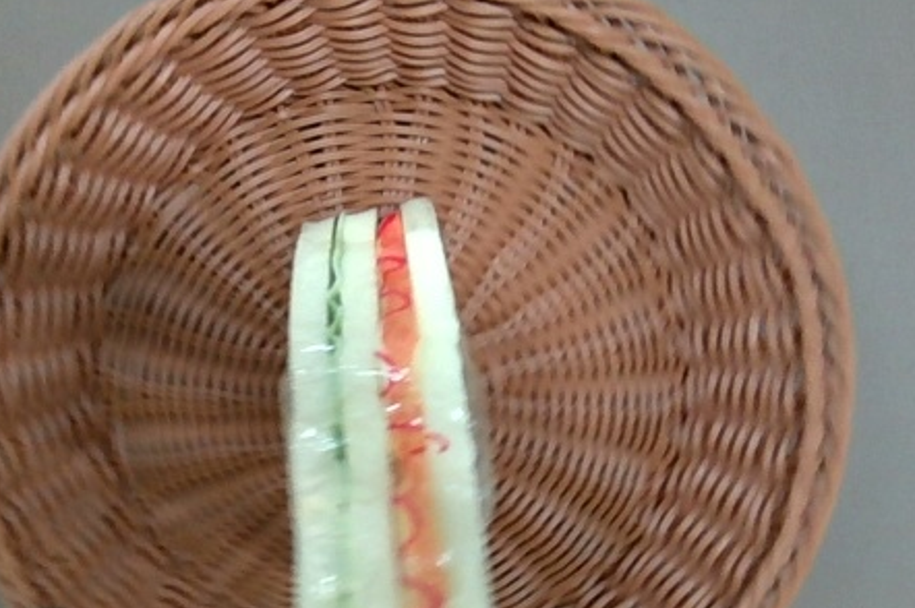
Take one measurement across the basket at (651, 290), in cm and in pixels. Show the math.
Actual size ~ 29.0 cm
Edge pixels: (4, 597), (785, 145)
Size in pixels = sqrt((785 - 4)**2 + (597 - 145)**2) = 902 px
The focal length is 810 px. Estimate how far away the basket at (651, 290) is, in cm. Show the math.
Depth = focal length * actual size / size in pixels = 810 * 29.0 / 902 = 26.0 cm
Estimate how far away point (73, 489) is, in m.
0.296
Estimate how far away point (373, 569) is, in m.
0.201
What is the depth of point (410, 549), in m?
0.204
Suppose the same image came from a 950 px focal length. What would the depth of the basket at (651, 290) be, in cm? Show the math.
Depth = focal length * actual size / size in pixels = 950 * 29.0 / 902 = 30.5 cm
